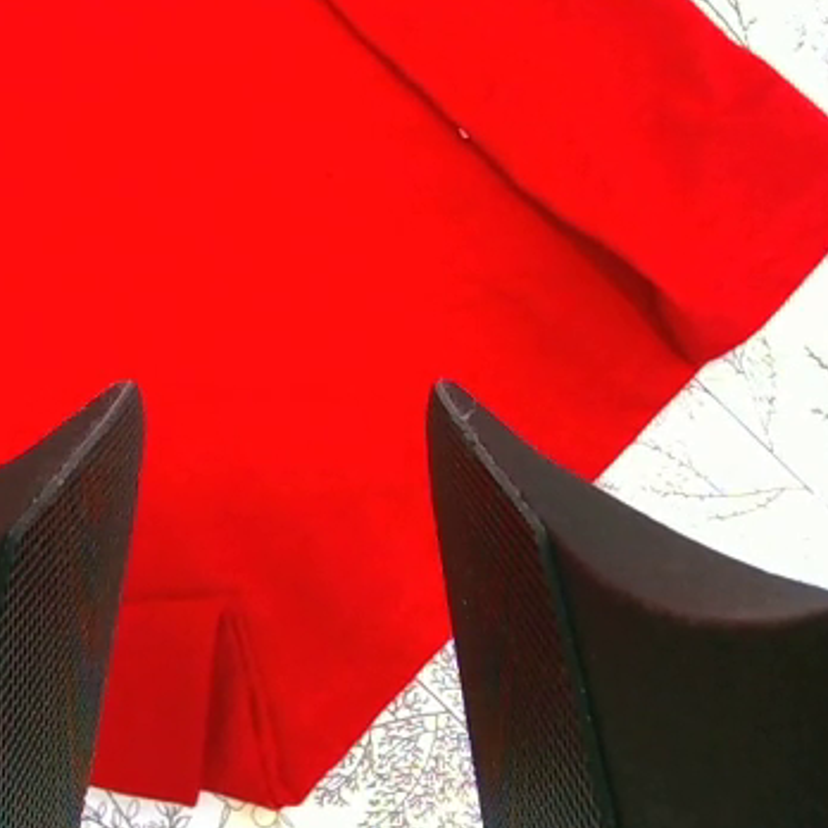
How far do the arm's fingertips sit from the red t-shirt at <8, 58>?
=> Roughly 0.187 m
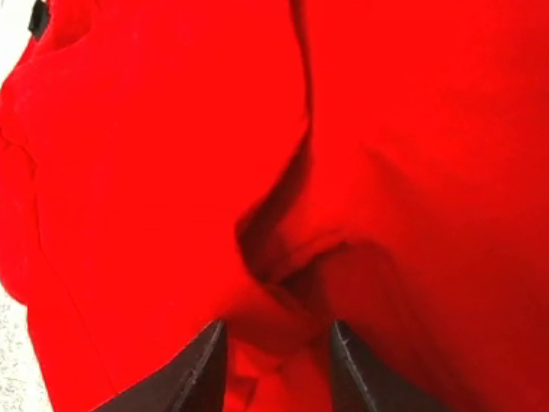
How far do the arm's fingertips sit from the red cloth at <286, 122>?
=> Roughly 0.056 m
